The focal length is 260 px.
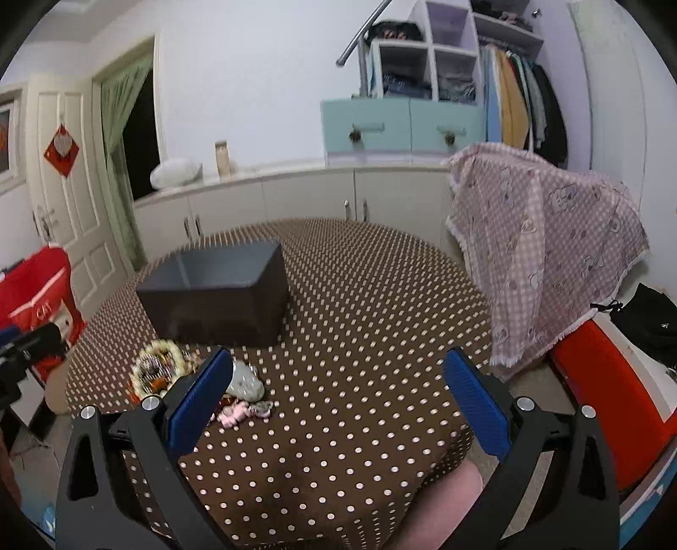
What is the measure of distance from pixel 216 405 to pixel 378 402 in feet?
0.395

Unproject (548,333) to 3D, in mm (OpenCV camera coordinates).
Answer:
(783, 213, 724)

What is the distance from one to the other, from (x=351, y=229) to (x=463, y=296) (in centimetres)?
26.4

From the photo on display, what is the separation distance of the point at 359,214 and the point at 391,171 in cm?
21.5

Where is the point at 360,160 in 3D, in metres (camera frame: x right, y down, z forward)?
(0.094, -0.490, 1.026)

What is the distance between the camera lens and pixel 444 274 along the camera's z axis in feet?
1.023

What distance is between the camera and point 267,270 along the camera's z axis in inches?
8.83

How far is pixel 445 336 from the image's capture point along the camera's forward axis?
0.728 feet

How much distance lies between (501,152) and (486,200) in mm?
258

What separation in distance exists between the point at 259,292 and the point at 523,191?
2.437ft

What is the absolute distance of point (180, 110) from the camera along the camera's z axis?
3.847 ft

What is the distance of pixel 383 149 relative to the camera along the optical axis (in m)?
1.000

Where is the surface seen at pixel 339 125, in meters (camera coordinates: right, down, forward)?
(0.006, -0.619, 0.945)

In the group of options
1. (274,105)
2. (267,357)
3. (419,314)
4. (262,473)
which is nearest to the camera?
(262,473)

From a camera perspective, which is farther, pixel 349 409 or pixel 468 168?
pixel 468 168

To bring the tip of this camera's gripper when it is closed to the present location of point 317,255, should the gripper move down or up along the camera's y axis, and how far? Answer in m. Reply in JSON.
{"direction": "up", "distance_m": 0.068}

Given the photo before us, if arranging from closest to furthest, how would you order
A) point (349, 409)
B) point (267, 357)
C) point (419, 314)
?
point (349, 409)
point (267, 357)
point (419, 314)

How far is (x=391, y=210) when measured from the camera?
1.025 m

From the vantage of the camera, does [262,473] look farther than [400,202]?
No

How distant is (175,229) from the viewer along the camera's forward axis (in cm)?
107.5

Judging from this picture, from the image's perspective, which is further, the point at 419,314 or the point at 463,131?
the point at 463,131

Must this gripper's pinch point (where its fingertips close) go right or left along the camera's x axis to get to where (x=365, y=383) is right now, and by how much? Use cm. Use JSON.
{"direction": "right", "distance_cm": 2.0}

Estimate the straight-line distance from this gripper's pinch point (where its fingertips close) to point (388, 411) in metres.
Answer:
0.075

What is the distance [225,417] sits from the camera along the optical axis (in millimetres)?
156

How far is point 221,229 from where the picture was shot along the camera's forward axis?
1080 millimetres

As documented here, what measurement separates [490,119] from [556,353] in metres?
1.043

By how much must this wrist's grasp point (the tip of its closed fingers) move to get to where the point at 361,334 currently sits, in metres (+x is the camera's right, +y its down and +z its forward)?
(0.020, 0.016, 0.107)
